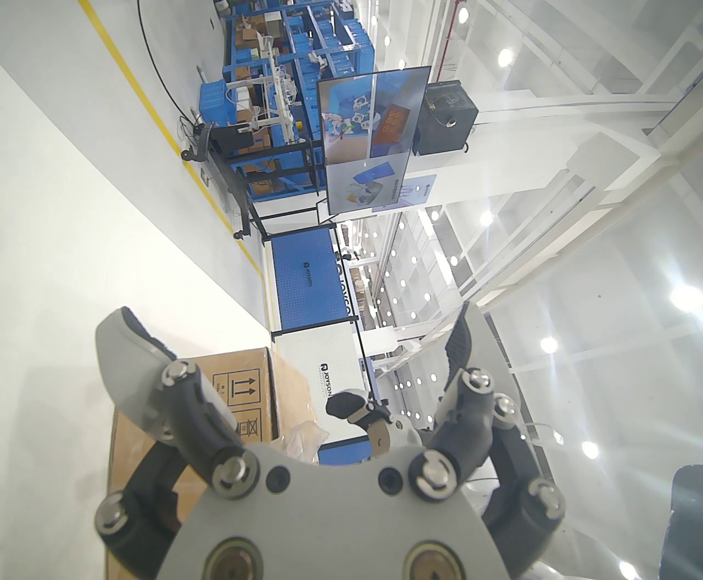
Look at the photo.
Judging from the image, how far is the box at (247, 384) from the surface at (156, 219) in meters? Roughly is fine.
1.6 metres

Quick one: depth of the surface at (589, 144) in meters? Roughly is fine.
3.2 metres

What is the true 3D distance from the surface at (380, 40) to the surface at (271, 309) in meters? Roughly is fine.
4.9 metres

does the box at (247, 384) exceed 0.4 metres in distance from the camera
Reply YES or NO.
NO

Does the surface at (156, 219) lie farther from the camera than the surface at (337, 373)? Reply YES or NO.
NO

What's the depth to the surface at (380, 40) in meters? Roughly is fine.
4.3 metres

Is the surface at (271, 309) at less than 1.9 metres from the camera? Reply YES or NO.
NO

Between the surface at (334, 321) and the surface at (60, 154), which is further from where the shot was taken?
The surface at (334, 321)

